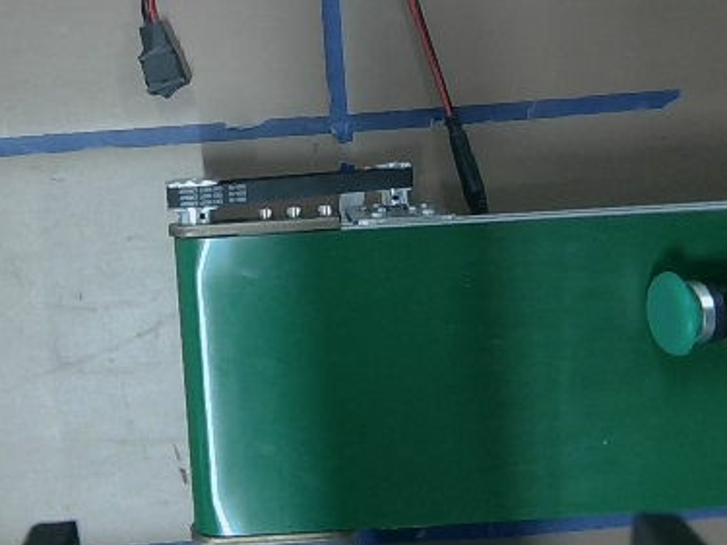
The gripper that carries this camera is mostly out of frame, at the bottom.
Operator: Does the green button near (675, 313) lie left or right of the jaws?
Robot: right
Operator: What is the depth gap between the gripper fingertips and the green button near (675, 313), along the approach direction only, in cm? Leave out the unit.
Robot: 25.6
